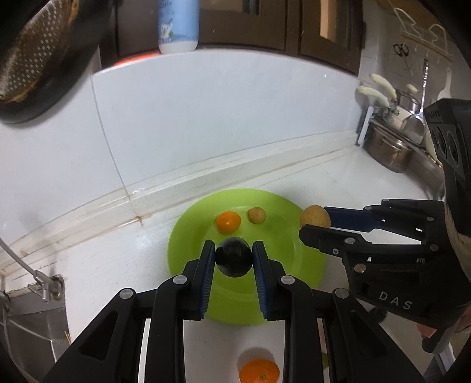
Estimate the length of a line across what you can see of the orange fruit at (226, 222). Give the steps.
Physical span ≈ 3.8 cm
Opposite edges: (216, 226), (240, 218)
Span in the image = √((240 - 216)² + (226 - 218)²) = 25 px
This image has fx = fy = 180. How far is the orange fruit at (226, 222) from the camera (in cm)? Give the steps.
Depth = focal length · physical span / span in the image = 180 · 3.8 / 25 = 27.4 cm
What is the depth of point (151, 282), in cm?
21.2
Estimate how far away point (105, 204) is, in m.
0.249
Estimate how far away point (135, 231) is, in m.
0.272
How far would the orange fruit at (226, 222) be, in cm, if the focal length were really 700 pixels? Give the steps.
Depth = focal length · physical span / span in the image = 700 · 3.8 / 25 = 106.4 cm
